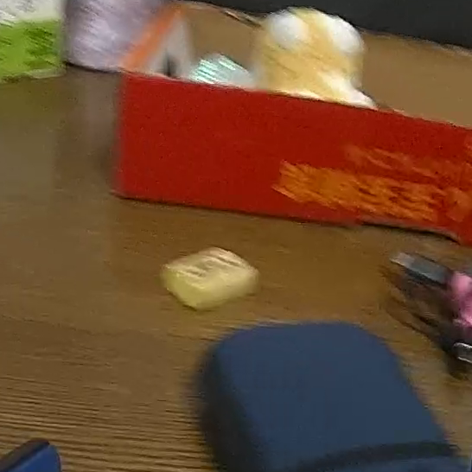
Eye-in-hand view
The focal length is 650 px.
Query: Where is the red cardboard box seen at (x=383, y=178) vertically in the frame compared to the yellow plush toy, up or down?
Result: down
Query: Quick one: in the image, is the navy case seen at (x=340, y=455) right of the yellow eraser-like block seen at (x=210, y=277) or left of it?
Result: right
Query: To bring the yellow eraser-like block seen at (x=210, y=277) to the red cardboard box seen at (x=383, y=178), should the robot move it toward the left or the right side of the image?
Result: right
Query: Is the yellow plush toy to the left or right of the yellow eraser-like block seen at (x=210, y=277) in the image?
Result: right
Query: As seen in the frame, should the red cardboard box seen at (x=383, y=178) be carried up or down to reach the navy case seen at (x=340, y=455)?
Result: down
